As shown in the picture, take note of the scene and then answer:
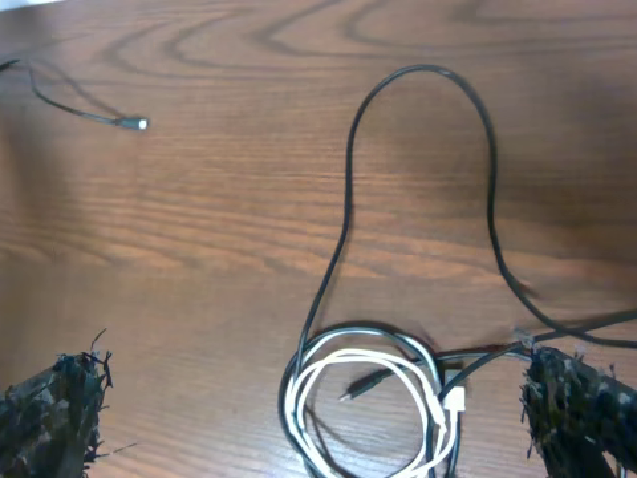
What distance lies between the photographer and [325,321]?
1.134 ft

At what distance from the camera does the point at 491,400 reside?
301 mm

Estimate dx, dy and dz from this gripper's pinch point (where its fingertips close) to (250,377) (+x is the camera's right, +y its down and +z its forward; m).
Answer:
(-0.052, 0.079, 0.254)

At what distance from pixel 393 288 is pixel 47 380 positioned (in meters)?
0.283

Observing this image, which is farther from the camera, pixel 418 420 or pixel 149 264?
pixel 149 264

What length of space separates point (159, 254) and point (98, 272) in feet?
0.229

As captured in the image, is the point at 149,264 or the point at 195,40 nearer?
the point at 149,264

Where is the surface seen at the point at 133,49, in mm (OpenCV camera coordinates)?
(-216, -220, 489)

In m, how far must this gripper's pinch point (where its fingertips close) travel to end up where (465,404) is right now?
0.249

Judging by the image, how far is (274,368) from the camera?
34.6 centimetres

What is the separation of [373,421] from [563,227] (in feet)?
0.652

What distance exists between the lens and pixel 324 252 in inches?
14.24

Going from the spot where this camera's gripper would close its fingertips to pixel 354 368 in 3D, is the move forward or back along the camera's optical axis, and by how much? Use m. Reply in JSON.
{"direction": "forward", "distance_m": 0.235}

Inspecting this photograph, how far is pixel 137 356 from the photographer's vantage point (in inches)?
14.94

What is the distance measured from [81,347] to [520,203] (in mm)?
404

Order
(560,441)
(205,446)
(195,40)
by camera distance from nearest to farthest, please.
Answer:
1. (560,441)
2. (205,446)
3. (195,40)

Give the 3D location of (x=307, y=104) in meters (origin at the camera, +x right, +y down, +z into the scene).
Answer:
(-0.011, -0.128, 0.406)

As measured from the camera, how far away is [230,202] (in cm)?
39.9

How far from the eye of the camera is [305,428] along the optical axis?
328mm

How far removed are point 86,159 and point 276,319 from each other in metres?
0.287

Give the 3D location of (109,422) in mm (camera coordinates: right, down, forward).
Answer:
(-183, 161, 369)

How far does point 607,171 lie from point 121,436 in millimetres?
443

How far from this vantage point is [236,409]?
13.56 inches

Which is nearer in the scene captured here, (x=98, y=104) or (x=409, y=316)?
(x=409, y=316)

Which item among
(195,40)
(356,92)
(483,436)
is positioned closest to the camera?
(483,436)

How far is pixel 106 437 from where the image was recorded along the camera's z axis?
366 mm

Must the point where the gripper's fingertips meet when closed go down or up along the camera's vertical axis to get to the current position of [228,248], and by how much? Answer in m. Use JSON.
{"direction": "up", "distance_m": 0.025}
